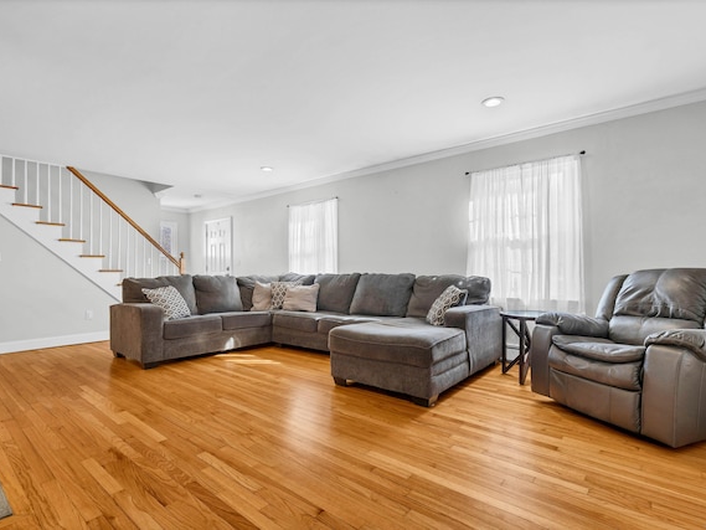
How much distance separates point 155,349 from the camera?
3.72 metres

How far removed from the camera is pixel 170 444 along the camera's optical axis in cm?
204

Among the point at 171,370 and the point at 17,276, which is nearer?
the point at 171,370

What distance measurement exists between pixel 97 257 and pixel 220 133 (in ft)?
9.59

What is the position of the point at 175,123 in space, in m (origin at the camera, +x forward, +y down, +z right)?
(3.72, -1.44, -1.81)

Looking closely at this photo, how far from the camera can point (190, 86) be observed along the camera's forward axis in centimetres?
297

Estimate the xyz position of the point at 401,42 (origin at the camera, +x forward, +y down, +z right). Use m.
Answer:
(2.41, -1.46, 0.32)

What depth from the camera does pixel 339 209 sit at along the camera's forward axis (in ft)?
18.7

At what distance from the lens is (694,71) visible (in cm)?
280

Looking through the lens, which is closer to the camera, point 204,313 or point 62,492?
point 62,492

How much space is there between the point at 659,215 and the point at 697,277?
2.90 ft

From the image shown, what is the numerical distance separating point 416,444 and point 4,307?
5.33 meters

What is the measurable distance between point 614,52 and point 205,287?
4.71 meters

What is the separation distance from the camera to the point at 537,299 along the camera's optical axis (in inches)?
151

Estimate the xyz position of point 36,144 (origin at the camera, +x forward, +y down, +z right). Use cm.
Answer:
(427, -141, -371)

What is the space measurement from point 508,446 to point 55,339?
18.4 ft

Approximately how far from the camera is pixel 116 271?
5450 millimetres

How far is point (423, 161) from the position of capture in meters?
4.80

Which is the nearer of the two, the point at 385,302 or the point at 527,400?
the point at 527,400

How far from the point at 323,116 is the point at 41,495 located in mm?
3336

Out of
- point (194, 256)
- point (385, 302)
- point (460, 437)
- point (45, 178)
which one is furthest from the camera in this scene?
point (194, 256)

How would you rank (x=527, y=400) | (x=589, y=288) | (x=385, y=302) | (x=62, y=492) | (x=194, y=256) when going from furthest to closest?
(x=194, y=256)
(x=385, y=302)
(x=589, y=288)
(x=527, y=400)
(x=62, y=492)

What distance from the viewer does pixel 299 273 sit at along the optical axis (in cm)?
614
